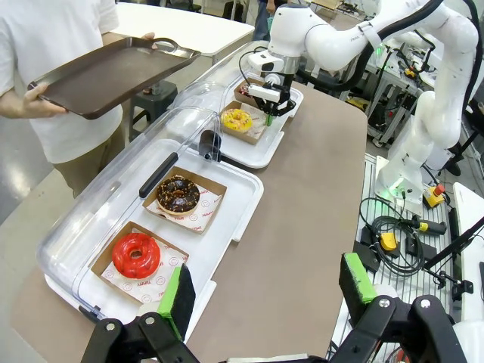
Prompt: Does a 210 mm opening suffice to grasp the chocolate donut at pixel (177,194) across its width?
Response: yes

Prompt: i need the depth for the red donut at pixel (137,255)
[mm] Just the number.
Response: 485

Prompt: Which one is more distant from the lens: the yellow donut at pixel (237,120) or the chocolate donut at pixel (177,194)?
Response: yellow donut

